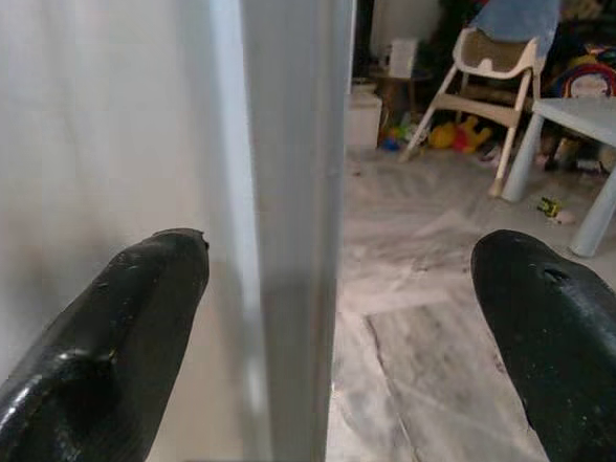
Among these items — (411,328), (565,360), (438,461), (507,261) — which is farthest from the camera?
(411,328)

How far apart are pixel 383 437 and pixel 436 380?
216 mm

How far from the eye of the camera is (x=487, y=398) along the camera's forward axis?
103.4 centimetres

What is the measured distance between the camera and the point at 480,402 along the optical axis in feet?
3.362

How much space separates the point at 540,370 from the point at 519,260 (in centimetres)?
2.1

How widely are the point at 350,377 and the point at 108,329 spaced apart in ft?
3.527

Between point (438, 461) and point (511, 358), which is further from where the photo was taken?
point (438, 461)

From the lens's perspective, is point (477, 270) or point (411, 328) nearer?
point (477, 270)

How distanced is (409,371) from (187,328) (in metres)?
1.092

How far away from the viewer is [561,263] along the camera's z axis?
0.249 feet

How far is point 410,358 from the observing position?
3.689ft

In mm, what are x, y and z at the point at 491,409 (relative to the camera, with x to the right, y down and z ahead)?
(437, 424, 1010)

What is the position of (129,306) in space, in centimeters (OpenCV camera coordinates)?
(-2.7, 1.2, 6.6)

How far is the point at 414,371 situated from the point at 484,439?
217mm

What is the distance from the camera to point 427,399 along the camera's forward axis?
1.024 metres

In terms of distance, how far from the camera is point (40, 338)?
63 mm

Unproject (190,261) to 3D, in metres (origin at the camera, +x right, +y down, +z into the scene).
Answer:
(-0.025, 0.007, 0.092)

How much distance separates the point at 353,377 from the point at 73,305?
107.3 cm

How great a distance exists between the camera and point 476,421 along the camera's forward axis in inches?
38.67

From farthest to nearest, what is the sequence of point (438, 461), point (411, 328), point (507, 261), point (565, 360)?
point (411, 328), point (438, 461), point (507, 261), point (565, 360)

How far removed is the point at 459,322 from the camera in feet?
4.089

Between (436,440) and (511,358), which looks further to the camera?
(436,440)

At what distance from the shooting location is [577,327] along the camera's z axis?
65 mm
